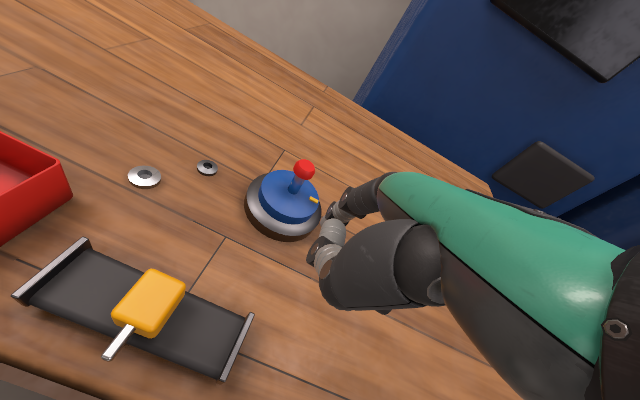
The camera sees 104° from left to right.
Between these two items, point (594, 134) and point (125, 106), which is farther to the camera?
point (594, 134)

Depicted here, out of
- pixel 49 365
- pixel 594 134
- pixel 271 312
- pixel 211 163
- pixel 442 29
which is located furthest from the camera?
pixel 594 134

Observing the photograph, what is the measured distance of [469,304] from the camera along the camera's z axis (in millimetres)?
71

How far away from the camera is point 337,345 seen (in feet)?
1.241

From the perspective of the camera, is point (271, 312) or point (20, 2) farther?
point (20, 2)

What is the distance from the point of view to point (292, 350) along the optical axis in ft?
1.140

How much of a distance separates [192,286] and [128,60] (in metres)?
0.549

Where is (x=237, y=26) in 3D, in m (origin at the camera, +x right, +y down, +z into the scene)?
(-0.771, -1.621, 2.328)

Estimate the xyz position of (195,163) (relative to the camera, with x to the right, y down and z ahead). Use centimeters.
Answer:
(-23.4, -6.9, 46.9)

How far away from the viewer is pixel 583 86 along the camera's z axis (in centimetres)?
96.2

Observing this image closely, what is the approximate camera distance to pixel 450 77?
1048mm

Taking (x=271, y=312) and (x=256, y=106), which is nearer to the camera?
(x=271, y=312)

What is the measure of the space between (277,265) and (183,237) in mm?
150

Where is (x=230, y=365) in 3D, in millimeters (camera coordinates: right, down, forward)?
(-98, 181, 273)

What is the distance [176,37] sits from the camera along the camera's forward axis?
2.314 ft

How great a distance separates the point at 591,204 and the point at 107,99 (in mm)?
2047

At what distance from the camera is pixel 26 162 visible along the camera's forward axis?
316 millimetres

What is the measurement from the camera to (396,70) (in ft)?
3.545

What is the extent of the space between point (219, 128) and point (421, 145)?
0.780 m

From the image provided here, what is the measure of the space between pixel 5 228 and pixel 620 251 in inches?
18.60

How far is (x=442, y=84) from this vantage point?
1072mm

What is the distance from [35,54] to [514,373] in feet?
2.518

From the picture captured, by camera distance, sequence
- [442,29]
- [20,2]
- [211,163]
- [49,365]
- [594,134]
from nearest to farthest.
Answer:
[49,365] → [211,163] → [20,2] → [442,29] → [594,134]
